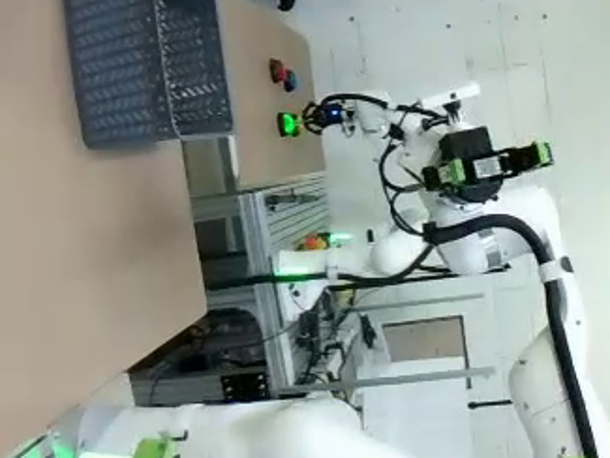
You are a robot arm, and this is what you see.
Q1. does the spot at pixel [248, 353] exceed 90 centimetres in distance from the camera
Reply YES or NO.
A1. YES

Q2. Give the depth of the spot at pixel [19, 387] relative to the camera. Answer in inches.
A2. Depth: 24.9 inches.

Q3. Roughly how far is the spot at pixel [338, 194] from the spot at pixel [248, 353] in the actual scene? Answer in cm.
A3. I'd say 86.5 centimetres.

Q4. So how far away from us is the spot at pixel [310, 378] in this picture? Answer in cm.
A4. 215.3 centimetres.

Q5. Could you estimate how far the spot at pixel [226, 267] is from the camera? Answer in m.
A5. Roughly 2.262 metres from the viewpoint.

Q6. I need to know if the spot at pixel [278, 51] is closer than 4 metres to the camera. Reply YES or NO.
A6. YES

